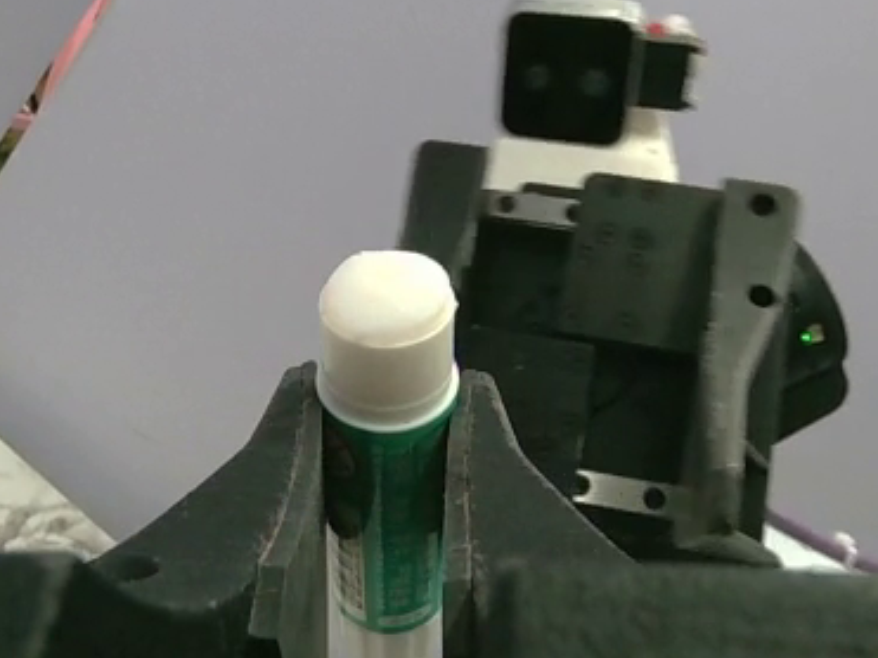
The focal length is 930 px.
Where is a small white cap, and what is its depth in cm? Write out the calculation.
Pixel: (389, 301)
Opposite edges: (386, 252), (386, 427)
Size in the image = 427 - 252 = 175 px
Physical size ≈ 2.3 cm
Depth = focal length × physical size / size in the image = 930 × 2.3 / 175 = 12.2 cm
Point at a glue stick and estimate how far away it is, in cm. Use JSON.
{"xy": [389, 377], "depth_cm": 11.8}
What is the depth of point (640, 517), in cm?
24.6
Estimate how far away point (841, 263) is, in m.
0.72
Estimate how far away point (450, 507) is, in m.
0.09
